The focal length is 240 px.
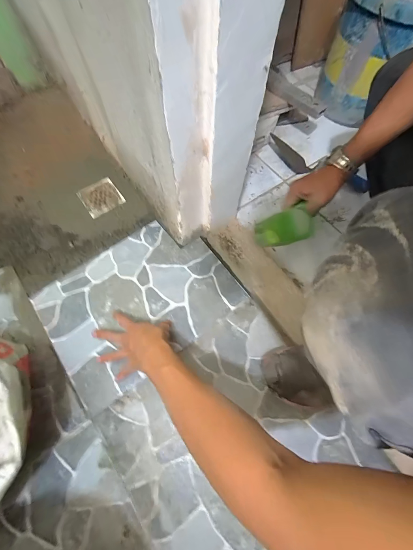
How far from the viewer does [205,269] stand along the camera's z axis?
1.903 ft

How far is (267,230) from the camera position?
464mm

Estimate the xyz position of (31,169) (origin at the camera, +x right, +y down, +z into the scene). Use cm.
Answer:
(-49.8, -30.2, 69.1)

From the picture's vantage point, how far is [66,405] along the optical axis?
1.566 feet

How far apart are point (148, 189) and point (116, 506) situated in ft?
1.999

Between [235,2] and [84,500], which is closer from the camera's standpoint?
[235,2]

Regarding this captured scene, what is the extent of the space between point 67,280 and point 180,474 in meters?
0.463

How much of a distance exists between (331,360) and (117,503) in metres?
0.496

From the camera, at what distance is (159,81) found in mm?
264

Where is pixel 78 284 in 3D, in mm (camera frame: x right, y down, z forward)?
(-297, 22, 564)

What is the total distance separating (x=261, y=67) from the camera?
30.2 cm

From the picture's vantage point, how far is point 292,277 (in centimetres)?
61.6

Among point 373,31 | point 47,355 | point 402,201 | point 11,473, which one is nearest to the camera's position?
point 402,201

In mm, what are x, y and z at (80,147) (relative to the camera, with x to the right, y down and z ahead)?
(-375, -379, 720)

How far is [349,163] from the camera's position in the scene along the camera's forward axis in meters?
0.426

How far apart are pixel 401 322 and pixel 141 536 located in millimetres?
548

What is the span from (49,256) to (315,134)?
0.891 metres

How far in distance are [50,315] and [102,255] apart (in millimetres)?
173

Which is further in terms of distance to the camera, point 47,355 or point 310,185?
point 47,355

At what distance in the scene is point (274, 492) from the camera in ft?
0.606

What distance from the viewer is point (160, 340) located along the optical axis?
40.2cm

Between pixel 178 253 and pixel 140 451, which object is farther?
pixel 178 253

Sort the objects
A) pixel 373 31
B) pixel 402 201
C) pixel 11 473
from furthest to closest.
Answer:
pixel 373 31
pixel 11 473
pixel 402 201
